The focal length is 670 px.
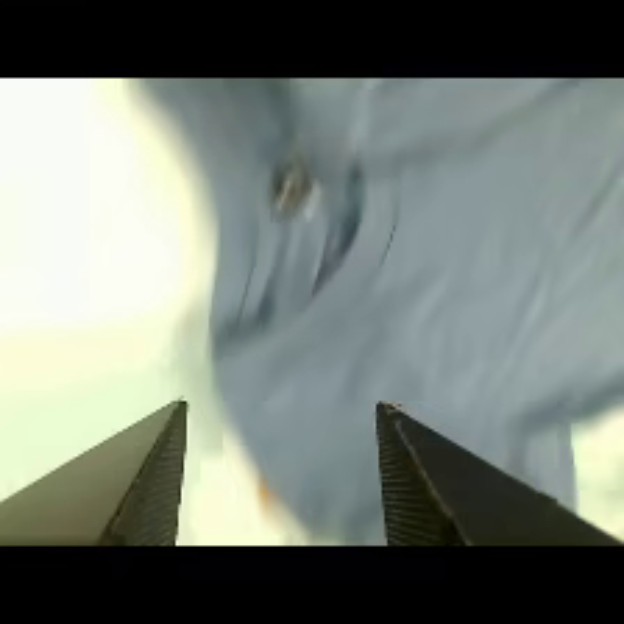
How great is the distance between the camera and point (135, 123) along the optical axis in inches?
10.59

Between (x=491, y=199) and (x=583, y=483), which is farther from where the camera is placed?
(x=583, y=483)

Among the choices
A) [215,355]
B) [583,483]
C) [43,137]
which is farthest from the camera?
[583,483]

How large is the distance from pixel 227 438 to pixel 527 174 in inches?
8.77

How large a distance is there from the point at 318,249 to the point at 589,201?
186mm

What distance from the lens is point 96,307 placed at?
0.30 m

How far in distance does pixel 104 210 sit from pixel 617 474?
19.86 inches

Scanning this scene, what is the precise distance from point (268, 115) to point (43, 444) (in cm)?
18.4

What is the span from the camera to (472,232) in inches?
14.81

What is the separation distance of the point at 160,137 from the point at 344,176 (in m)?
0.09

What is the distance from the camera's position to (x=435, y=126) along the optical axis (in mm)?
333

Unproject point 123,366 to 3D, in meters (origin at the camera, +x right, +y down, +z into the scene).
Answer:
(-0.079, 0.021, 0.315)

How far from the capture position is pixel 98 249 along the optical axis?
28.6 centimetres

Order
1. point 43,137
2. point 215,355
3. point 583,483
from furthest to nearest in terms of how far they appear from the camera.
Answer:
point 583,483 > point 215,355 > point 43,137

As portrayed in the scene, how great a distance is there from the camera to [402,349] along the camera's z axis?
0.39 meters

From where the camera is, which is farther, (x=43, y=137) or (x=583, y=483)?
(x=583, y=483)

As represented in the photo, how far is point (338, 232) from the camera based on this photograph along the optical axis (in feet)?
1.10

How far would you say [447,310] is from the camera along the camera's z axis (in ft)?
1.30

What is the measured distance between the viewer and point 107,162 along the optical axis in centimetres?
27.1

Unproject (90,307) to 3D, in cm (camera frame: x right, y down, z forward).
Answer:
(-8.8, -0.7, 29.6)

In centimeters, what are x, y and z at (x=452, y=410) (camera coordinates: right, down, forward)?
(10.7, 5.8, 44.2)

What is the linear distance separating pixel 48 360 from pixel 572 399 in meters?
0.38

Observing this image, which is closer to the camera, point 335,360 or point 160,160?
point 160,160
